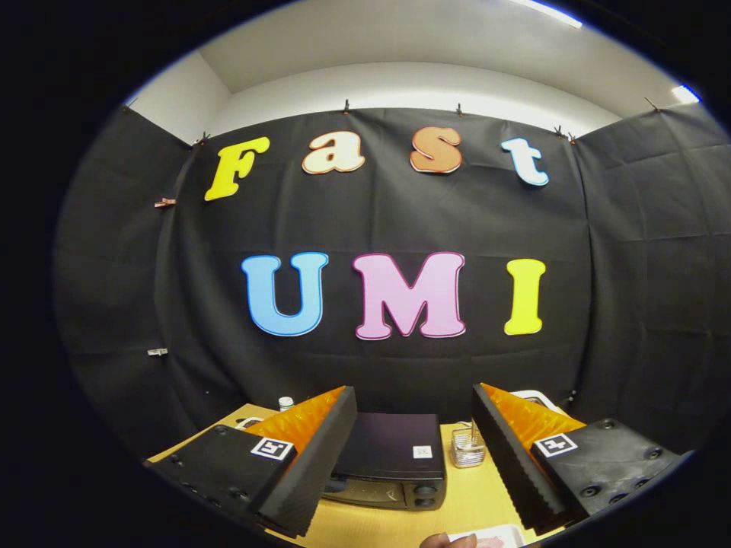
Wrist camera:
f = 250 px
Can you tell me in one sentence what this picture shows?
A fisheye view shows a two-jawed gripper over a wooden table with a black appliance on it, in front of a black curtain decorated with colorful letters.
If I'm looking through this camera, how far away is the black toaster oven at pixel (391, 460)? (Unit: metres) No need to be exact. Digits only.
0.29
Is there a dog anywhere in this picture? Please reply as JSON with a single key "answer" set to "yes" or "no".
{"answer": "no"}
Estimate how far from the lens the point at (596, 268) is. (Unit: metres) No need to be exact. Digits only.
0.69
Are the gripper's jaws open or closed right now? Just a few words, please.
The gripper is open.
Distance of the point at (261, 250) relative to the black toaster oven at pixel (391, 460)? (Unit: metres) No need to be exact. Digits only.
0.80
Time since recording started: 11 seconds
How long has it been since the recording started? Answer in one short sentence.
It has been 11 seconds since the recording started.
